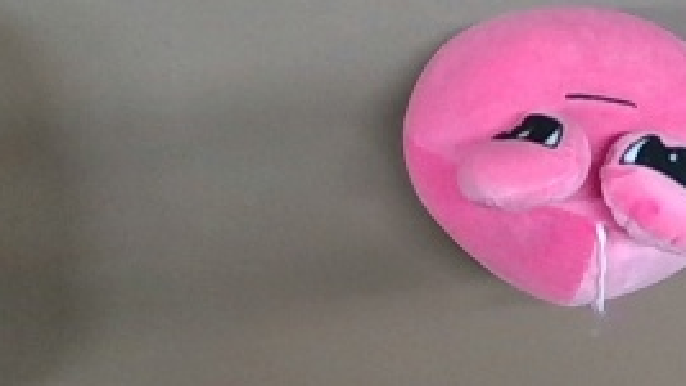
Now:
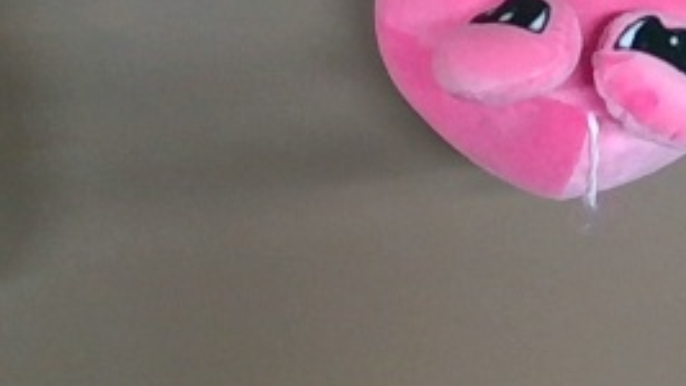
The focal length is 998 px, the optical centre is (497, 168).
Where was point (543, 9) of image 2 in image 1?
[556, 128]
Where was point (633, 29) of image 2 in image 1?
[636, 146]
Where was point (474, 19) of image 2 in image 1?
[495, 136]
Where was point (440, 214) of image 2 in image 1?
[458, 327]
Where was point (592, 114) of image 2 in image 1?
[600, 224]
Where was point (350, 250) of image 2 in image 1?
[372, 361]
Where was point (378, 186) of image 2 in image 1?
[400, 299]
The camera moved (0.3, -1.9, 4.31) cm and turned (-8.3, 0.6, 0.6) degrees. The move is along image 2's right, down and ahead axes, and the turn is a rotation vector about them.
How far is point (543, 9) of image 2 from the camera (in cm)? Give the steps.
Match in image 1: (556, 128)
Lens distortion: small
Without the rotation = (556, 128) rotated by (8.3, -0.6, -0.6) degrees = (545, -19)
Parallax in y = -19 − 9 = -28 px
Pixels from centre = -19 − 168 = -187 px
Depth = (focal length × move down − pixels from centre × move ahead) ÷ parallax = (998 × (-1.9) − (-187) × 4.31) ÷ (-28) = (-1896.2 − (-805.97)) ÷ (-28) = -1090.23 ÷ (-28) = 38.9 cm
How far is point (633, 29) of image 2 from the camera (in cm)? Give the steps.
Match in image 1: (636, 146)
Lens distortion: small
Without the rotation = (636, 146) rotated by (8.3, -0.6, -0.6) degrees = (626, -1)
Parallax in y = -1 − 29 = -30 px
Pixels from centre = -1 − 168 = -169 px
Depth = (focal length × move down − pixels from centre × move ahead) ÷ parallax = (998 × (-1.9) − (-169) × 4.31) ÷ (-30) = (-1896.2 − (-728.39)) ÷ (-30) = -1167.81 ÷ (-30) = 38.9 cm
